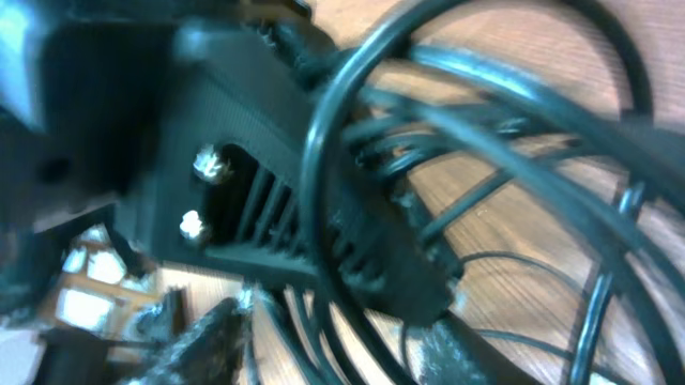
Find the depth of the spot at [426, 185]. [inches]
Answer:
About 12.5 in
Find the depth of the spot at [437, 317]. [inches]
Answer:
About 3.3 in
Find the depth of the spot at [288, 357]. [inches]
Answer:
About 13.1 in
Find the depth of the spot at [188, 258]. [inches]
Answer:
About 3.5 in
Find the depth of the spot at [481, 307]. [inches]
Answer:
About 9.5 in
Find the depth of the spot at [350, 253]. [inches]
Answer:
About 3.3 in
